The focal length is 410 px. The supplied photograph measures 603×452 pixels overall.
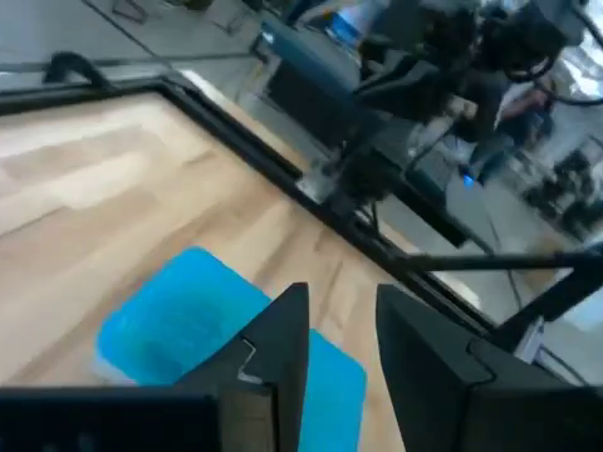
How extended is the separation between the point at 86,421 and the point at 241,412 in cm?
1.4

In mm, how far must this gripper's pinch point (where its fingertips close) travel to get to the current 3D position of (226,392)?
75

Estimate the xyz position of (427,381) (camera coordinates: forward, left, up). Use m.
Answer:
(0.072, -0.022, -0.028)

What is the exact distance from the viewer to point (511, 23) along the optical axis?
0.404 m

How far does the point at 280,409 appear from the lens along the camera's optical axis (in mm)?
62

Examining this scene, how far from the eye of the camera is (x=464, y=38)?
1.349 feet

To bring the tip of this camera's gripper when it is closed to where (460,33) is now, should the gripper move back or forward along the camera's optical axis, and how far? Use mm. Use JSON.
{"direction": "forward", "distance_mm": 301}

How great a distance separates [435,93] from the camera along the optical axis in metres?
0.429

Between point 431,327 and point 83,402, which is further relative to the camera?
point 431,327

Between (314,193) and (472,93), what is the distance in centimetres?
30.9

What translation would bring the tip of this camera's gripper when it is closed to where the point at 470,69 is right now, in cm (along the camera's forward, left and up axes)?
(30.9, -16.4, 18.2)

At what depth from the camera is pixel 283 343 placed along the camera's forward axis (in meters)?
0.071

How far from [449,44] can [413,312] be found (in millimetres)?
407

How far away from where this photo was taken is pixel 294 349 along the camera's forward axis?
74 mm

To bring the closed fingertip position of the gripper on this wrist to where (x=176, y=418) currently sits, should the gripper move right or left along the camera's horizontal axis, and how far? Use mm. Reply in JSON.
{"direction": "left", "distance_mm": 22}

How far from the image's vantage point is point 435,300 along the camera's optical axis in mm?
652

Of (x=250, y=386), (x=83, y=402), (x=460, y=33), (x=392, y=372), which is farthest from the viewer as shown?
(x=460, y=33)

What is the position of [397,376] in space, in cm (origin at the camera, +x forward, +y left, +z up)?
(8.7, -2.1, -3.3)

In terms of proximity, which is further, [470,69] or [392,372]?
[470,69]

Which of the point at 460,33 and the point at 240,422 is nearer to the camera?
the point at 240,422

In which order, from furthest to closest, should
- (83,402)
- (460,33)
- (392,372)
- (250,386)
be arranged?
(460,33)
(392,372)
(250,386)
(83,402)

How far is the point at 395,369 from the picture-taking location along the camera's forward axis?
88 millimetres

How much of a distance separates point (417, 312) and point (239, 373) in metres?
0.043

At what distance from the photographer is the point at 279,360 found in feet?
0.214

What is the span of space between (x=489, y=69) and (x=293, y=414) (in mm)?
439

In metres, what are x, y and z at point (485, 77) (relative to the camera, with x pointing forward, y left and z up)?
(0.417, -0.190, 0.154)

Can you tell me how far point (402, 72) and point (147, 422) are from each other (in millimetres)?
450
